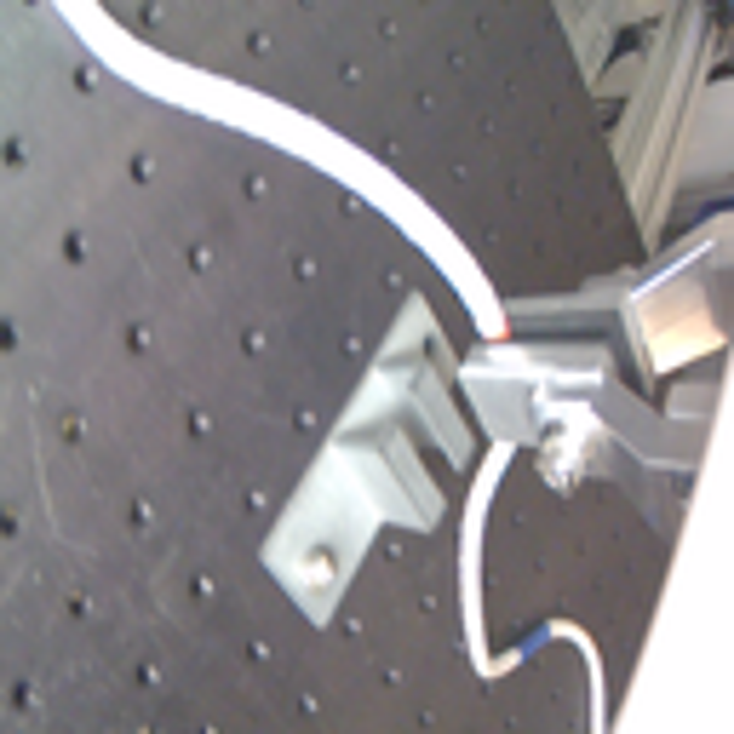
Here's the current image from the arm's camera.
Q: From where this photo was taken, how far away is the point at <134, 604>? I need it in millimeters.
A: Approximately 147 millimeters.
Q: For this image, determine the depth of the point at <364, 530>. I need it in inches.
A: Somewhere near 7.5 inches.
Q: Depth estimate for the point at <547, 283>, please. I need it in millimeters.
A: It's roughly 257 millimeters from the lens.
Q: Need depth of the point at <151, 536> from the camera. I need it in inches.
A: Roughly 5.9 inches from the viewpoint.
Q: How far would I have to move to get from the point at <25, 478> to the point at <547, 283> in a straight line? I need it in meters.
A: They're about 0.212 meters apart.
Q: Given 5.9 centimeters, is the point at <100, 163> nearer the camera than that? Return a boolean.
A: false
